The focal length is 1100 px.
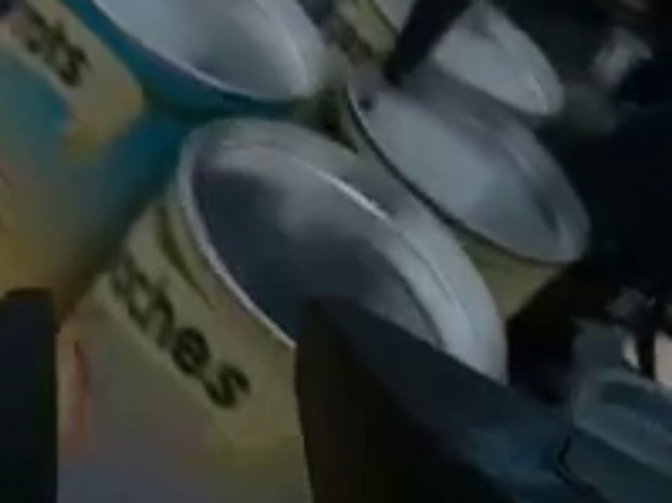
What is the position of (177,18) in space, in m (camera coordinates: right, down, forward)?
(-0.033, -0.048, 0.224)

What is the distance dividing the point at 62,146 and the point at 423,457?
15.9 centimetres

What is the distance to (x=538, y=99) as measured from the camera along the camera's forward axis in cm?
30.7

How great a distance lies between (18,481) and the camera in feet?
0.252

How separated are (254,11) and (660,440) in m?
0.127

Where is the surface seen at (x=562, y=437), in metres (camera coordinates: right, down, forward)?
(0.015, 0.012, 0.080)

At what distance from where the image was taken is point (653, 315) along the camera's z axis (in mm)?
721

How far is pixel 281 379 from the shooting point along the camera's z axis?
0.173 metres

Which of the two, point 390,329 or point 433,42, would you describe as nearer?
point 390,329

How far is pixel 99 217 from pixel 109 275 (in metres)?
0.032

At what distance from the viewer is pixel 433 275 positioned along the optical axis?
211 millimetres

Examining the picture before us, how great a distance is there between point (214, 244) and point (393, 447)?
9.8 centimetres

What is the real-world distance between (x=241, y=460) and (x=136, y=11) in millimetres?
93

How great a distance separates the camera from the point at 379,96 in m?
0.259

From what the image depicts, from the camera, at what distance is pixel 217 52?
0.225 metres

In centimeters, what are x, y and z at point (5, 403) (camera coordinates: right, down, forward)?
(-2.4, 1.1, 7.6)

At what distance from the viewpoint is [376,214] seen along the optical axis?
21.3 cm

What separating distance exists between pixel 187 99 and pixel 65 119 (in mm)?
27

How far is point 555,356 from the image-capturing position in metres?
0.709
